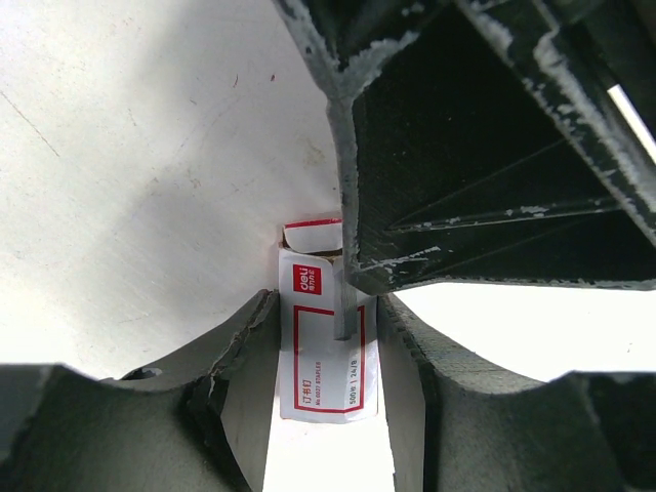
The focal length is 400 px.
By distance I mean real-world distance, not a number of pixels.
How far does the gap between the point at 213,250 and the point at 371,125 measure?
3.69 inches

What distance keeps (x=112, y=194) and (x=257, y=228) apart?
50 millimetres

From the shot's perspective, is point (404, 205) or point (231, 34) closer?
point (404, 205)

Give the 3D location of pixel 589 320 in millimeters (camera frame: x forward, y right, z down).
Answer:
(172, 113, 30)

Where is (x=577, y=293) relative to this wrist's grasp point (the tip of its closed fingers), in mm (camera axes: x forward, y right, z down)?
(18, 105, 0)

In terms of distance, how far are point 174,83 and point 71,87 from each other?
32 millimetres

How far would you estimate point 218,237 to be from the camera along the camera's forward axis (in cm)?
14.3

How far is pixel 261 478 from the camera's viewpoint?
11.2 cm

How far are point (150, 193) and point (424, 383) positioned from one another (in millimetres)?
111

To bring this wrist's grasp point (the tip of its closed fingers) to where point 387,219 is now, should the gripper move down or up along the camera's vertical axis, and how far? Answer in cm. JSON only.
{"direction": "up", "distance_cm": 2.5}

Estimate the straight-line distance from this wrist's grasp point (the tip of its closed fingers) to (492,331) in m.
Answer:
0.07

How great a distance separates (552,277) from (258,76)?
10.4cm

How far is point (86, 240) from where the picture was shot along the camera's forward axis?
13.8 centimetres

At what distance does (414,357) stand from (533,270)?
0.03m

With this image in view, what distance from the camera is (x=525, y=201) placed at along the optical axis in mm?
67

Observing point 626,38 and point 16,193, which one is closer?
point 626,38

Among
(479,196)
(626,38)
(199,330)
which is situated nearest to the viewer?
(626,38)

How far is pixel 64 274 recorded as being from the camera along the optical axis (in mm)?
140

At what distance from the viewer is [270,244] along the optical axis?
14.6 cm

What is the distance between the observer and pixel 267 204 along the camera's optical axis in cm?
14.2

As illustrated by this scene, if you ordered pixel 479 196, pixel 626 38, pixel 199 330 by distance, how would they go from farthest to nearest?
pixel 199 330 → pixel 479 196 → pixel 626 38

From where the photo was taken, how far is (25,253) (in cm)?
13.6

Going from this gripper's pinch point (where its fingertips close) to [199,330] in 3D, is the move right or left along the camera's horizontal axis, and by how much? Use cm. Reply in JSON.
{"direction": "left", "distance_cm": 4.9}

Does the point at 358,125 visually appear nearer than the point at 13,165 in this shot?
Yes

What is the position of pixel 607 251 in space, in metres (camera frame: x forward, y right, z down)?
(0.072, 0.050, 0.000)

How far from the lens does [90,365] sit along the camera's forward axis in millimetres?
151

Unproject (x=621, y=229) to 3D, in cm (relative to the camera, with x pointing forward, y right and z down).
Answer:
(7.0, 5.2, -0.4)
